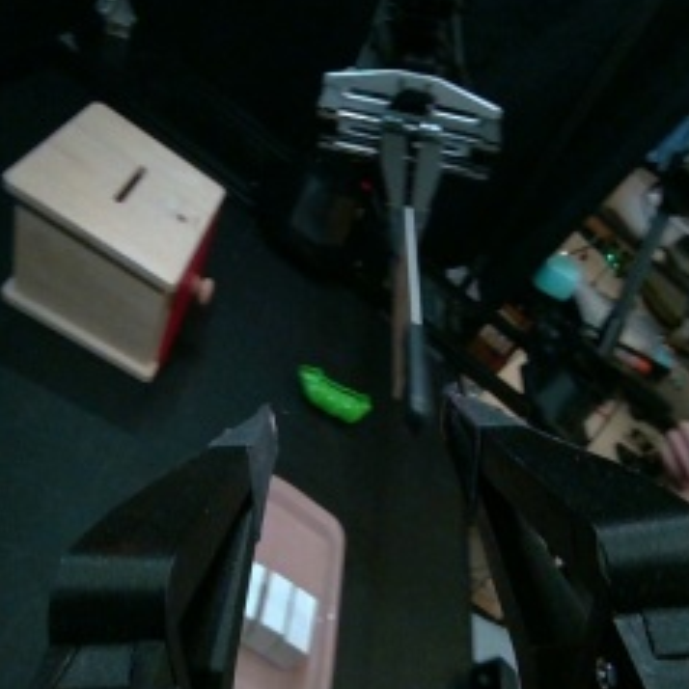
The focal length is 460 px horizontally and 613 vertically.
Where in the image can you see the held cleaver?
[412,267]

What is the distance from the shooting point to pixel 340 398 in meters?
0.558

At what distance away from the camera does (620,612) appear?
7.1 cm

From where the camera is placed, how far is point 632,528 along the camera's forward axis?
7.3 cm

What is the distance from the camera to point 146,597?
6.9 cm

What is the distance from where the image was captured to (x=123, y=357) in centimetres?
44.4

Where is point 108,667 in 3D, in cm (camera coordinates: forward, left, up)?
(6.7, 3.6, -3.7)

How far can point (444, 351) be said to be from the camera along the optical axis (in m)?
0.782

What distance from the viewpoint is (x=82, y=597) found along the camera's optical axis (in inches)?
2.69

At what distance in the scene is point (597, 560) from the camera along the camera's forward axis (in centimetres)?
7.1
